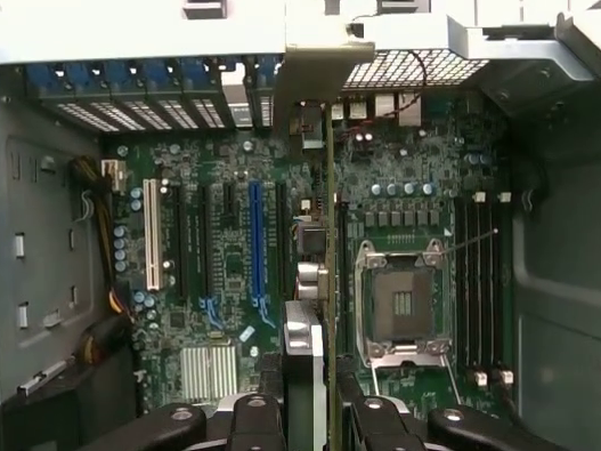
<question>I'd like to know which is nearer the camera: the CPU socket at pixel <400, 300> or the gpu at pixel <306, 352>. Return JSON.</question>
<answer>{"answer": "gpu"}</answer>
<question>Need depth of point <79, 405> from the camera. Report lengths in millimetres. Return JSON.</question>
<answer>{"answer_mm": 245}</answer>
<question>In this picture, how far from the camera is point <276, 35>? Report lengths in millimetres. Return JSON.</question>
<answer>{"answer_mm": 211}</answer>
<question>Which lies at a shorter distance from the camera: point <342, 183> or point <136, 26>? Return JSON.</question>
<answer>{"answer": "point <136, 26>"}</answer>
<question>Find the distance between point <436, 327> and the camera. Report lengths in millimetres. Return JSON.</question>
<answer>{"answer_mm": 367}</answer>
<question>the depth at point <469, 192>? Report lengths in millimetres. Return JSON.</question>
<answer>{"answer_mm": 367}</answer>
